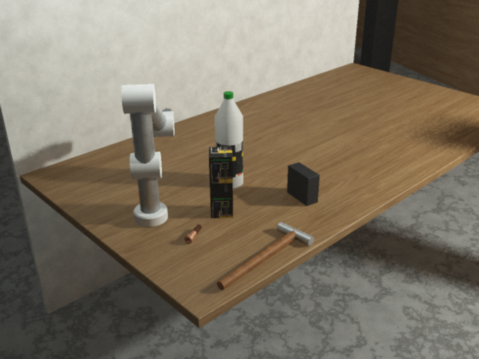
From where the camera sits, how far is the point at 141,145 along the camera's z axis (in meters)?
1.51

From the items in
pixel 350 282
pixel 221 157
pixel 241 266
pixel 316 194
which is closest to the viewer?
pixel 241 266

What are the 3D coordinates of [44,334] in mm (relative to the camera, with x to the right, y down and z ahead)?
(-730, 582, 2101)

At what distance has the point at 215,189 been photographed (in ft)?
5.30

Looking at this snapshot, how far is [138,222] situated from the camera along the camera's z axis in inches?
63.92

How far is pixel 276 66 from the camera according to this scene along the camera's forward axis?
2.60m

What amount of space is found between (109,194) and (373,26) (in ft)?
10.31

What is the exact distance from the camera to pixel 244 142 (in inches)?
83.76

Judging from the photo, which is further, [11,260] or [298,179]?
[11,260]

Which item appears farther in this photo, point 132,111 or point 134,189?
point 134,189

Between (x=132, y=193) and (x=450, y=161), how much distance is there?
1.10 metres

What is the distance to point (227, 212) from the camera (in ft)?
5.42

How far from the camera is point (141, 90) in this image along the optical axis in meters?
1.43

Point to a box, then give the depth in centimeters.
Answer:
(303, 183), 170.0 centimeters

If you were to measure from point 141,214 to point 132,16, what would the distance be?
780 millimetres

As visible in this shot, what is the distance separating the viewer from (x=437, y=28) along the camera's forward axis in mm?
4475

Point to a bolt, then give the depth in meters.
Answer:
(192, 234), 1.557 meters

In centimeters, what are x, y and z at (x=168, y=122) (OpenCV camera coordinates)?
(-20.5, -16.6, 162.9)

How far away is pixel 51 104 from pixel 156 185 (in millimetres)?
567
